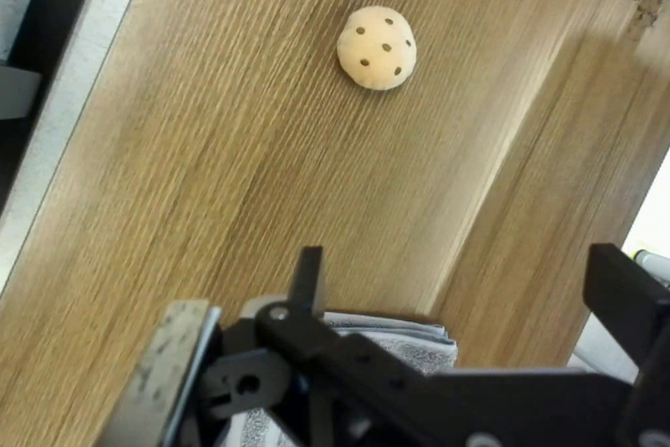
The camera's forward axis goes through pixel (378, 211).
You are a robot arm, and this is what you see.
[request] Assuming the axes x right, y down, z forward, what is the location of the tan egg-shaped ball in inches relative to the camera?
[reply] 0.0, -4.0, 11.8
